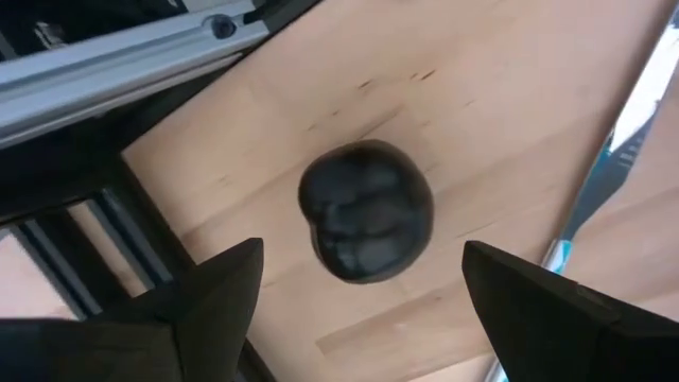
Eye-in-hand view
the wrinkled near-black round fruit located at <365, 210> separation from fingertips (mm) = 16
